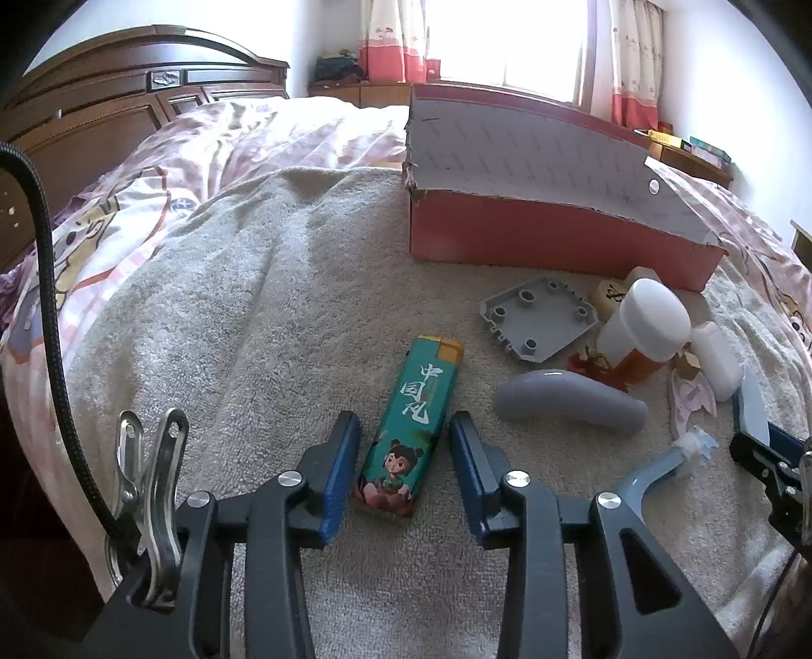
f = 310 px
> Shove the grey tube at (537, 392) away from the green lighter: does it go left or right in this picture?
right
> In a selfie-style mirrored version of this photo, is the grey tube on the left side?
yes
